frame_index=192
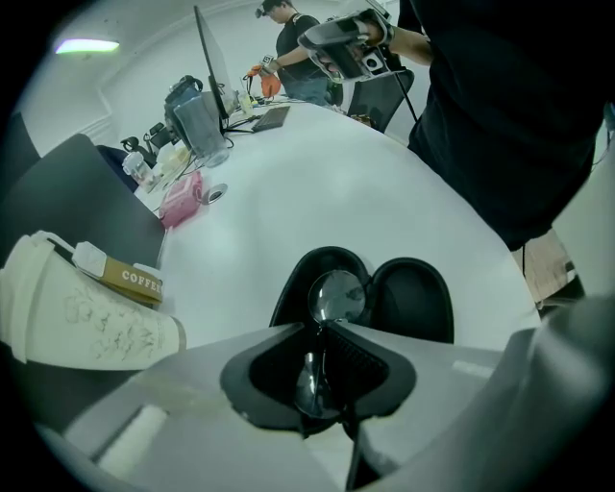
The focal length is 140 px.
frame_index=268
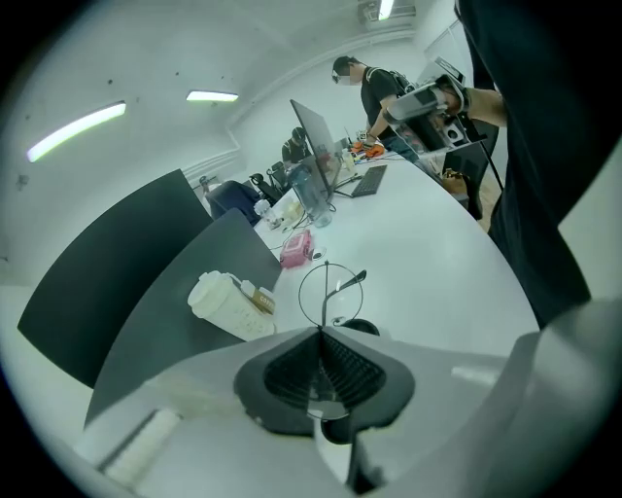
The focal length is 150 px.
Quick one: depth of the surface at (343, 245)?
17.9 inches.
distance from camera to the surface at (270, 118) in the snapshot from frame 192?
19.7 inches.
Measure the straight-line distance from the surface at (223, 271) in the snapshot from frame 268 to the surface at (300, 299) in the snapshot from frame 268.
7.8 inches.
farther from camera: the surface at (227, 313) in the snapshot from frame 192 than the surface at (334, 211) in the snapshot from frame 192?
Nope.
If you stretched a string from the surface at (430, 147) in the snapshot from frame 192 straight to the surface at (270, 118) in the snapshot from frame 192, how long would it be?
24.7 inches.
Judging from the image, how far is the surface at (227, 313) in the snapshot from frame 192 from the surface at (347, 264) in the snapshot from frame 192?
5.6 inches.
